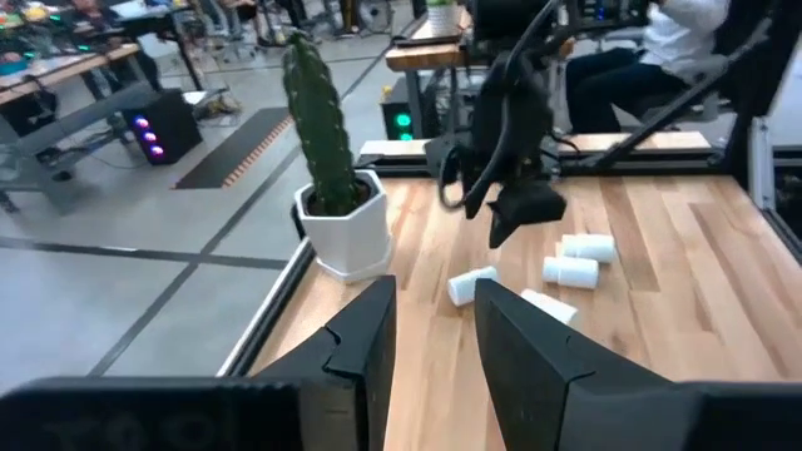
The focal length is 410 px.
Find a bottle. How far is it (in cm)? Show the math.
Position in the image: (569, 271)
Edges: (543, 269), (597, 275)
Apparent size = √((597 − 543)² + (275 − 269)²) = 54 px
Actual size ≈ 7.2 cm
Depth = focal length × actual size ÷ apparent size = 410 × 7.2 ÷ 54 = 54.7 cm
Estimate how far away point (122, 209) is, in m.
2.861
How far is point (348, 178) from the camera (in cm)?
58.6
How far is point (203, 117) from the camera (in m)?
4.159
